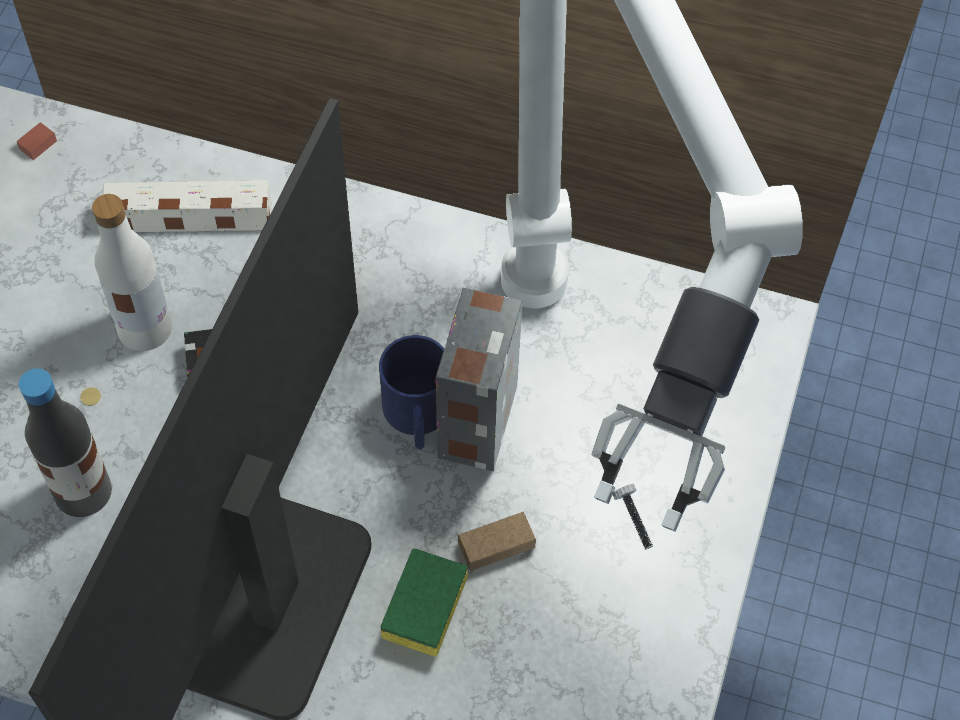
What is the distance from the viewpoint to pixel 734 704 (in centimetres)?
244.9

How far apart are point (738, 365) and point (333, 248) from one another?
413mm

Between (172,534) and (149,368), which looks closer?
(172,534)

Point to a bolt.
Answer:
[633, 512]

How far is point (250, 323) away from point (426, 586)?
42.0 cm

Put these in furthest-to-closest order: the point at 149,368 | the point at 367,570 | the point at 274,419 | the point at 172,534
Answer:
the point at 149,368, the point at 367,570, the point at 274,419, the point at 172,534

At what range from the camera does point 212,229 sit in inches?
76.06

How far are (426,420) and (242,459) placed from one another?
0.340 metres

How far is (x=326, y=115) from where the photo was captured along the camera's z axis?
1.422 metres

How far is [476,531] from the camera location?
1727mm

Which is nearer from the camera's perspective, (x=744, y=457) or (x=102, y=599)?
(x=102, y=599)

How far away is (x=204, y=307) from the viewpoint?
188.4 centimetres

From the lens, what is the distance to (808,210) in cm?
202.5

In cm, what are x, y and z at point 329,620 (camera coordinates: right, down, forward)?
(-15.0, 25.9, 169.0)

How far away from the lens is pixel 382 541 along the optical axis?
1745 millimetres

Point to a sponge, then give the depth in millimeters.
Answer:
[424, 602], 1679 millimeters

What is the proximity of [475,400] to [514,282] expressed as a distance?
24.1 cm

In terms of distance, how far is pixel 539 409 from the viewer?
1.824 meters

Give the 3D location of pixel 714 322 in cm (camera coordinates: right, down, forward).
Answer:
(18.4, -3.0, 133.5)
